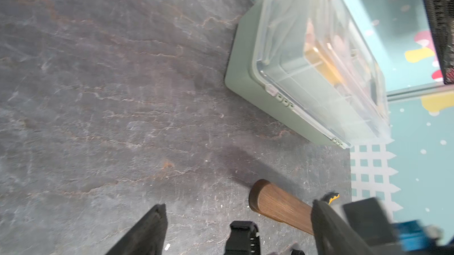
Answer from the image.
> What's the depth of the held watch near x=242, y=246 in this frame?
That's 20.3 cm.
> left/right distance from the fingertips to the held watch near x=242, y=246
It's 0.4 cm to the right.
> camera view, up or down, to get the fingers pointed at the held watch near x=242, y=246
Down, toward the held watch near x=242, y=246.
